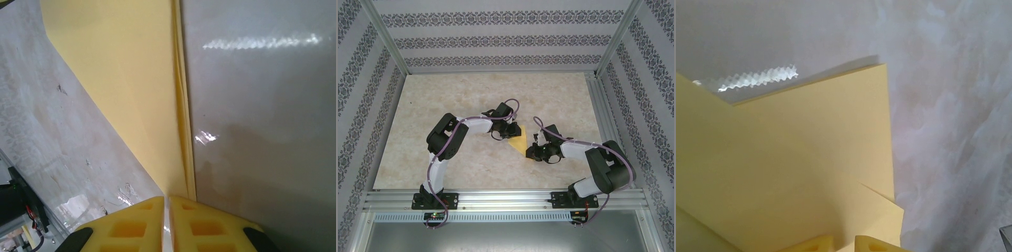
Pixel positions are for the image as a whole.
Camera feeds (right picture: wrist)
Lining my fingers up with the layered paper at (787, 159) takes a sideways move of 1.6 cm to the left.
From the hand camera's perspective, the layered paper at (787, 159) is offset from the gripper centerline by 3.9 cm up.
